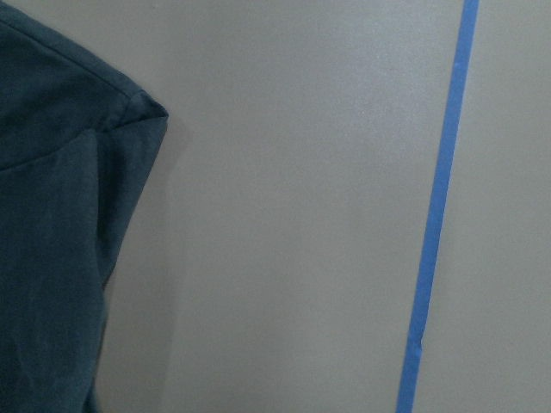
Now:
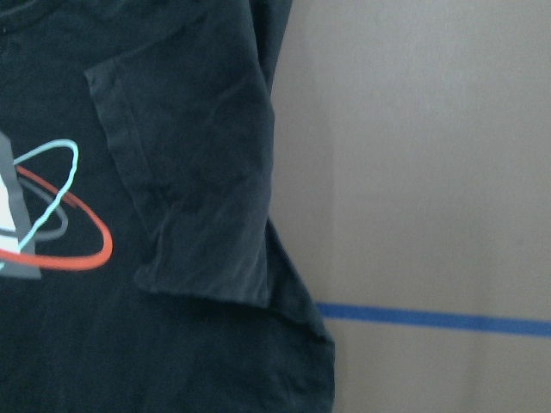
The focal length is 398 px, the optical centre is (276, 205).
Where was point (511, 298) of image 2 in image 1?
out of view
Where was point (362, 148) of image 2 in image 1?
[188, 396]
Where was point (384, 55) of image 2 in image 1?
[228, 297]
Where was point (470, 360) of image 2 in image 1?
out of view
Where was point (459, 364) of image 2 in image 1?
out of view
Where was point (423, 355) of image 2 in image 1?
out of view
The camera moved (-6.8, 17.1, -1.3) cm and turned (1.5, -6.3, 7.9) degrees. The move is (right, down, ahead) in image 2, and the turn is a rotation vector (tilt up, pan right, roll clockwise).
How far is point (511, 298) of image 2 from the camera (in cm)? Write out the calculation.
Same point in image 1: out of view, so can't triangulate
Depth by eye ≈ 24.1 cm
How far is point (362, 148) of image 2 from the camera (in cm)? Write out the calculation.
Same point in image 1: (188, 396)
Lens distortion: small
Corrected for the turn = (188, 396) rotated by (-1.5, 6.3, -7.9) degrees = (260, 413)
Parallax in y = 413 − 148 = 265 px
Pixels from centre = 413 − 205 = 208 px
Depth = (focal length × move down − pixels from centre × move ahead) / parallax = (398 × 17.1 − 208 × (-1.3)) / 265 = (6805.8 − (-270.4)) / 265 = 7076.2 / 265 = 26.7 cm
